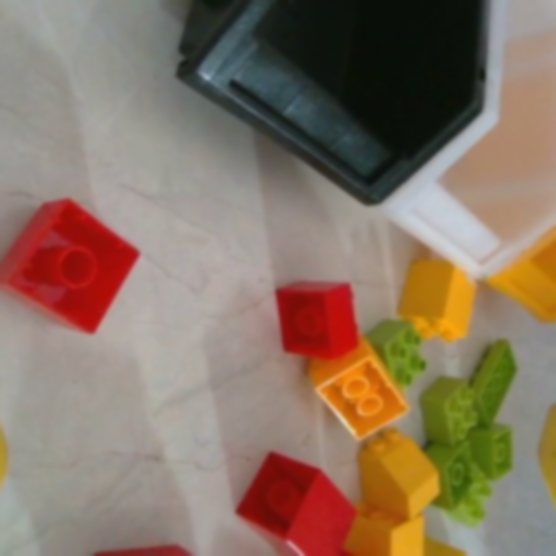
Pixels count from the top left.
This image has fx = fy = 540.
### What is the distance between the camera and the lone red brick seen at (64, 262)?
The camera is 17.1 cm from the lone red brick seen at (64, 262).

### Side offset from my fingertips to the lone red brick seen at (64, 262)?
About 6.5 cm left, I think.

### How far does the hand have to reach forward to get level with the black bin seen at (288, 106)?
14.3 cm along the approach axis.

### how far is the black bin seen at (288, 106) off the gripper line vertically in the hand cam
Move 2.4 cm up.

